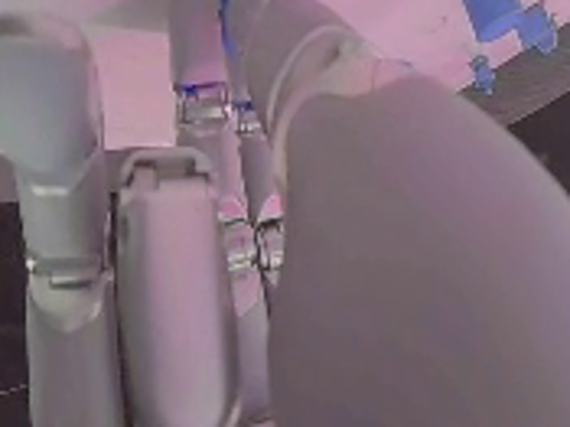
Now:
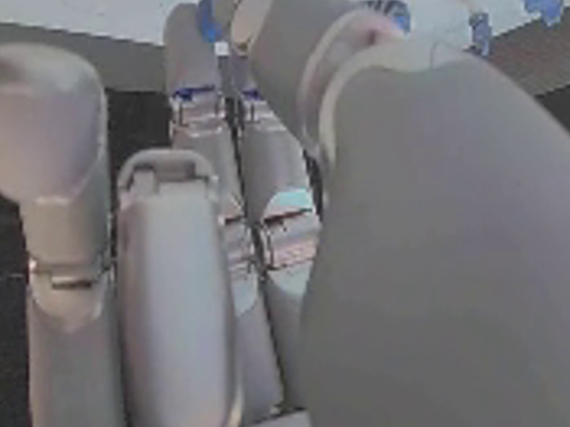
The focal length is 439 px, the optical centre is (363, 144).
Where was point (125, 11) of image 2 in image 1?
[144, 124]
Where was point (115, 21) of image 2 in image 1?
[135, 134]
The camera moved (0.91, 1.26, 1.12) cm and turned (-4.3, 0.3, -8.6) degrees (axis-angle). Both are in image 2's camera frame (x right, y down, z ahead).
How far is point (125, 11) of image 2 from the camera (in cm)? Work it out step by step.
Same point in image 1: (144, 124)
Lens distortion: too large to triangulate
Estimated depth ~ 20.2 cm
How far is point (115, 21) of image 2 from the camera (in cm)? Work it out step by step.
Same point in image 1: (135, 134)
Lens distortion: too large to triangulate
Estimated depth ~ 20.7 cm
